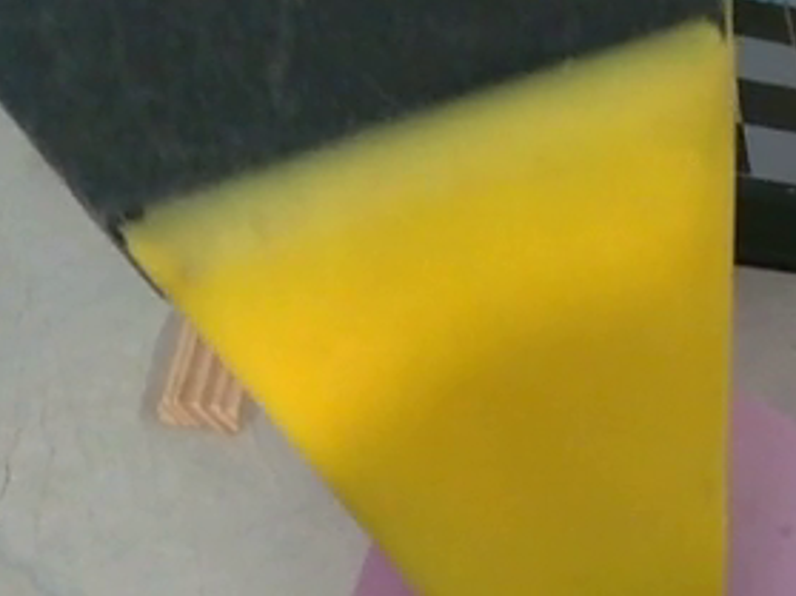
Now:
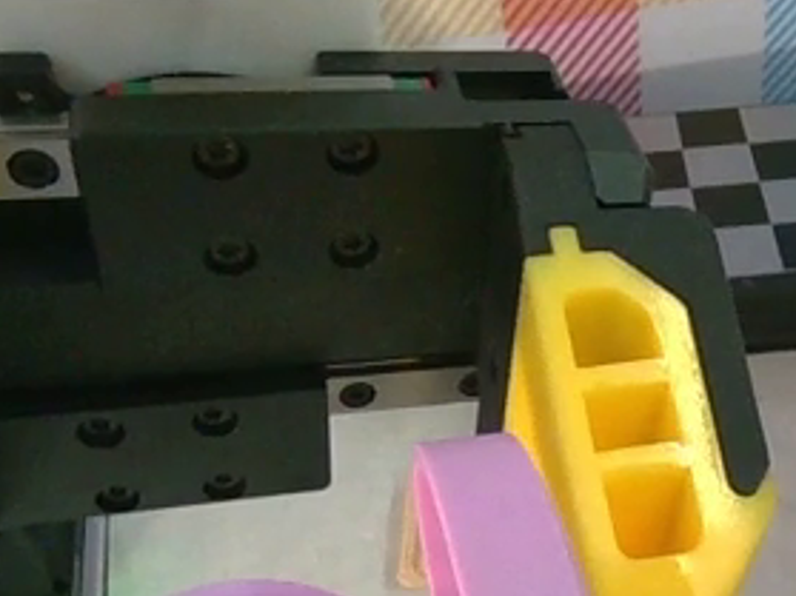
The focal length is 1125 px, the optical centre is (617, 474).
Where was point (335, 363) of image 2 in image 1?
moved
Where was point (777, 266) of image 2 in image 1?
hidden
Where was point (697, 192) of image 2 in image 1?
hidden
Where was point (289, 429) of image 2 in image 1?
moved
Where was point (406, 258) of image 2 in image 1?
out of view
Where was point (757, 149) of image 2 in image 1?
hidden
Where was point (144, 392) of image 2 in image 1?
moved
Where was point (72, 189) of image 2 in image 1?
moved
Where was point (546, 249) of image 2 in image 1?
moved
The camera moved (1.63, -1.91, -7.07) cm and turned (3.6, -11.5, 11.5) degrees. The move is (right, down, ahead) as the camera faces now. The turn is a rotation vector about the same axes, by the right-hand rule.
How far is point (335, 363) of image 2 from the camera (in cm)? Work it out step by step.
Same point in image 1: it moved, so can't triangulate
Depth by eye: about 16.2 cm
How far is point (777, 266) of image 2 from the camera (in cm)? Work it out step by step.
Same point in image 1: hidden, so can't triangulate
Depth by eye: about 59.5 cm
